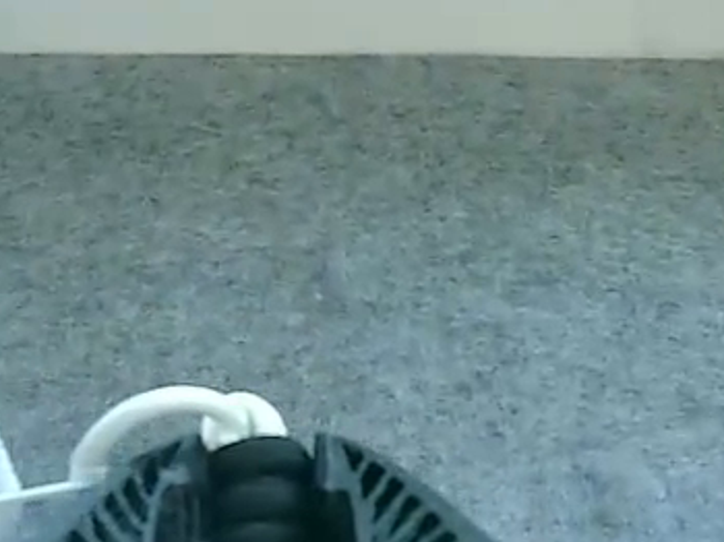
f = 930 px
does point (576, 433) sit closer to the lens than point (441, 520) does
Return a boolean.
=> false
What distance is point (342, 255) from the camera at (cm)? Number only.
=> 35.6
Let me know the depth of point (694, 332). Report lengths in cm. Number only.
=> 34.1
